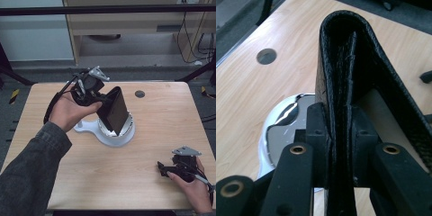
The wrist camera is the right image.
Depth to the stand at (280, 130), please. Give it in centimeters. 26cm from the camera.
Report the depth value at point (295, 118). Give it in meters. 0.27m or so.
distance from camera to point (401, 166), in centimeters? It's roughly 7cm from the lens.
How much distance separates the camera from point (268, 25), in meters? Around 0.50m.
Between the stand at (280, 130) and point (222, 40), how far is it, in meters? It comes to 1.33m.
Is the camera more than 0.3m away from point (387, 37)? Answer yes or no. Yes
